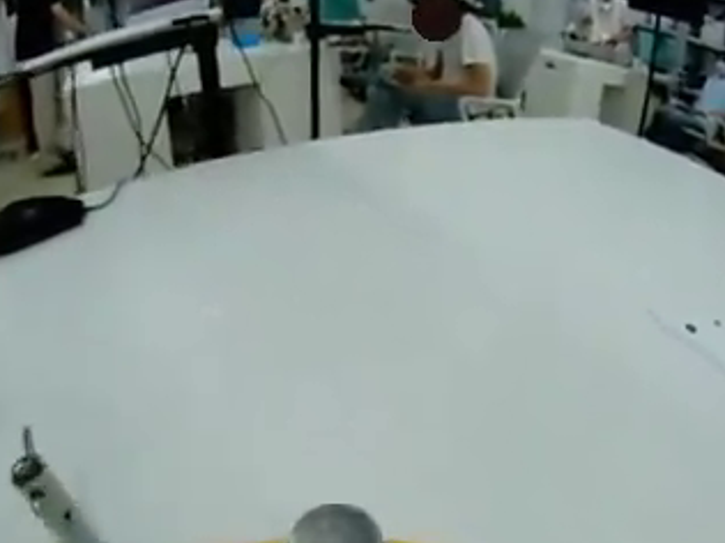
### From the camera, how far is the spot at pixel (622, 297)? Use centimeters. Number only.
31.7

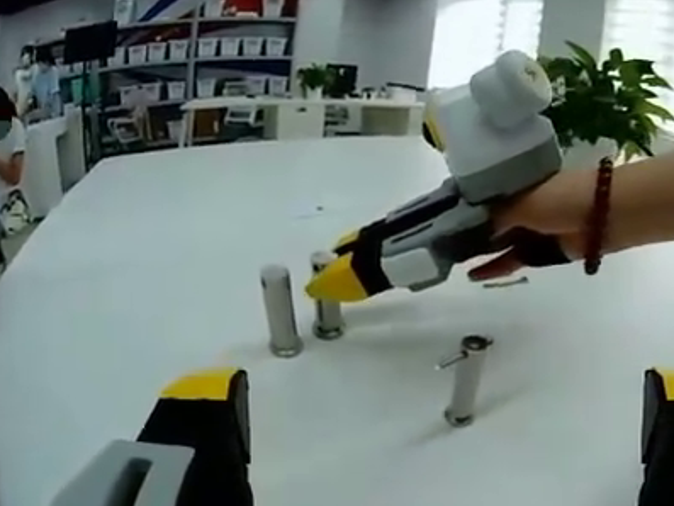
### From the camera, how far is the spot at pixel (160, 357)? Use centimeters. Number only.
24.2

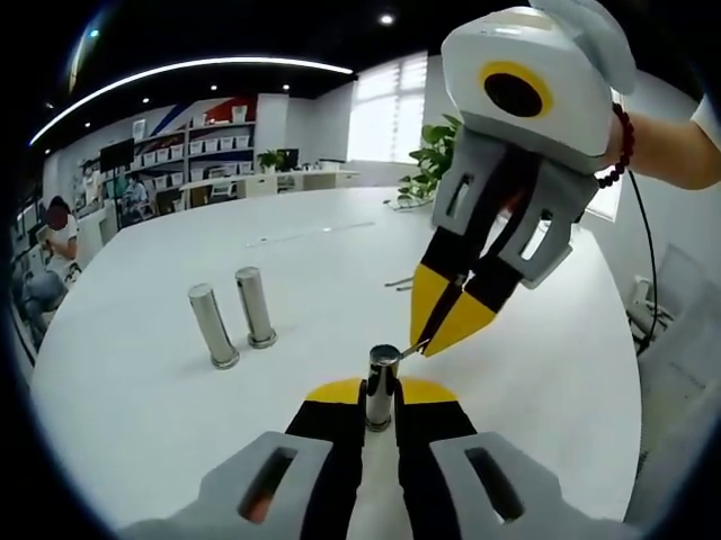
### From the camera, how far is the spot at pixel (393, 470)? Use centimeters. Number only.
9.7

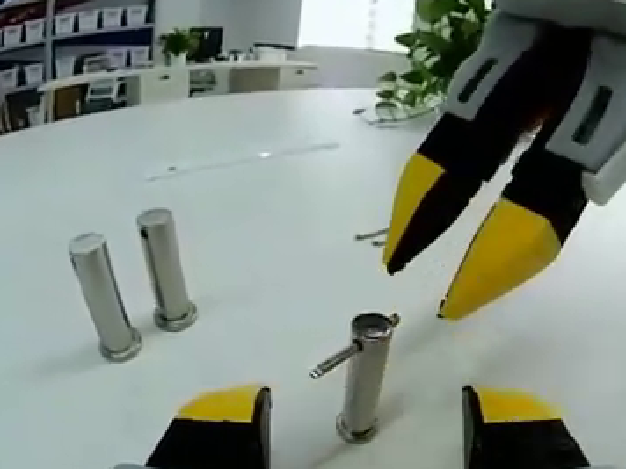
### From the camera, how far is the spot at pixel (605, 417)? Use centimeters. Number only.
13.1

